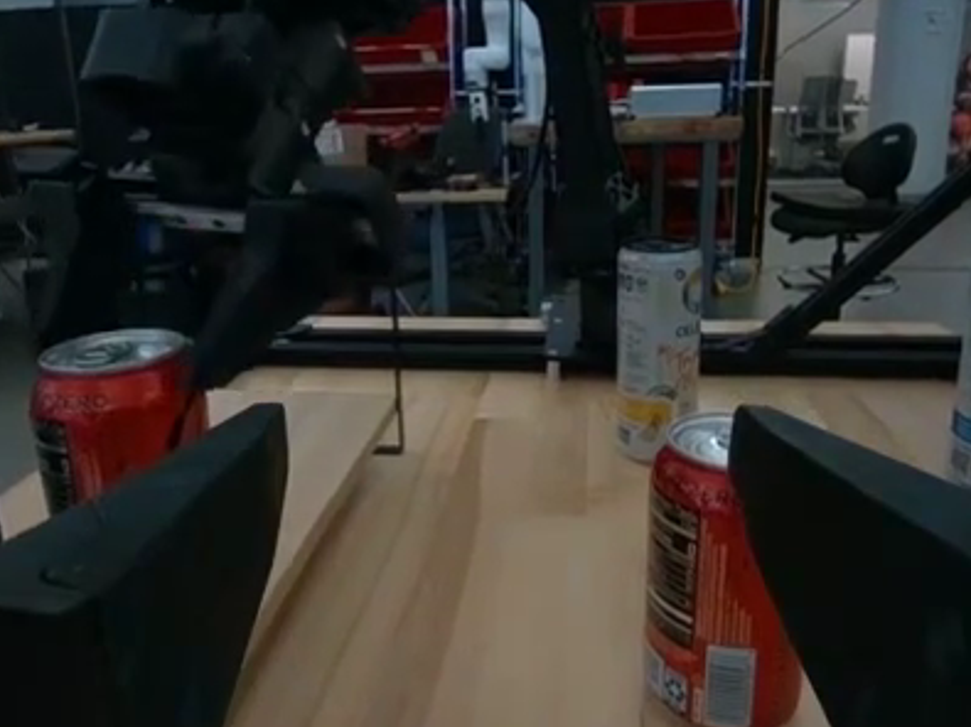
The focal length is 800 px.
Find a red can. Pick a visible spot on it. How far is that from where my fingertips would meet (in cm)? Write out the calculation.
Where the fingertips would meet: at (528, 448), depth ≈ 11.0 cm
Red can: at (114, 408), depth ≈ 27.9 cm
Ahead = object depth - fingertip depth = 27.9 - 11.0 = 16.9 cm
Right of the fingertips ≈ -13.0 cm
Down from the fingertips ≈ 1.6 cm
Straight-line distance = sqrt(ahead^2 + right^2 + down^2) = sqrt(16.9^2 + (-13.0)^2 + 1.6^2) = 21.4 cm
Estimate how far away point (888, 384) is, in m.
0.697
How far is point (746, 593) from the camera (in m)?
0.301
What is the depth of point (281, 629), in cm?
40.3
